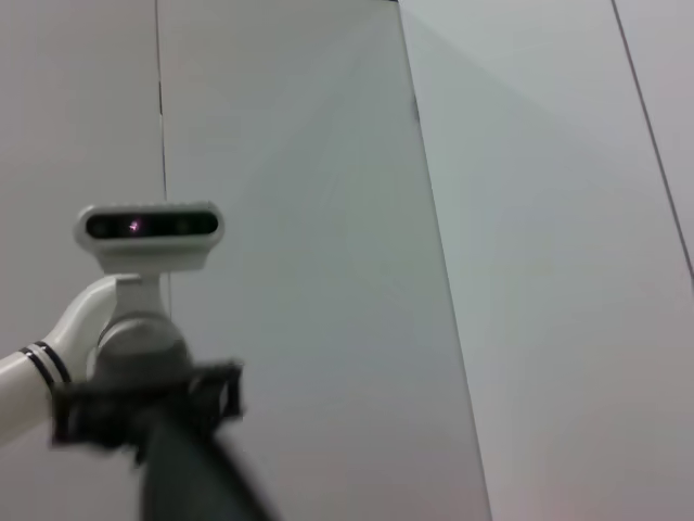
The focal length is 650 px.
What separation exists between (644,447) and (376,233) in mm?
416

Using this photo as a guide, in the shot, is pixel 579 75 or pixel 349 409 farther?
pixel 349 409

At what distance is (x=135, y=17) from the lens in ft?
2.795

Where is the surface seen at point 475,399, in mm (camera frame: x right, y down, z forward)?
(157, 178, 852)

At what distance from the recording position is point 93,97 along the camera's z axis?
31.67 inches

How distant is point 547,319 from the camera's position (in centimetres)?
73.2

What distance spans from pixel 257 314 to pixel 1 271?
28.1 centimetres

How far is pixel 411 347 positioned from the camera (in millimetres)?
851

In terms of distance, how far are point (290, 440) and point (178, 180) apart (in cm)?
34.2

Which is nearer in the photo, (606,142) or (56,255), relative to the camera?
(606,142)

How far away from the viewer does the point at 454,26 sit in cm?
85.4

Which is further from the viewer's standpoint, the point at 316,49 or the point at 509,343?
the point at 316,49

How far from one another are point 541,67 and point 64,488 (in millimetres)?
665

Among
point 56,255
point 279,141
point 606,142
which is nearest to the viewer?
point 606,142

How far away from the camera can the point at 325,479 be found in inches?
30.17

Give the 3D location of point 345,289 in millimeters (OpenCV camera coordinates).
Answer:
(-11, 35, 845)

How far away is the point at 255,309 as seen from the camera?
2.620 ft

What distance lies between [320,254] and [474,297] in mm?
207

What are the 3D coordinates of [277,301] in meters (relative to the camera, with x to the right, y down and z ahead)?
(-0.095, 0.048, 0.811)

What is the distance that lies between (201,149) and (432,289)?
0.353 meters

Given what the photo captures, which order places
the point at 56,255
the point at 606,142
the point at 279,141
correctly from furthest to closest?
the point at 279,141 → the point at 56,255 → the point at 606,142

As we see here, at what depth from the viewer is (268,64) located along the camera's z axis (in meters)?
0.898

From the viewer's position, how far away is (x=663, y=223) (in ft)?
1.911
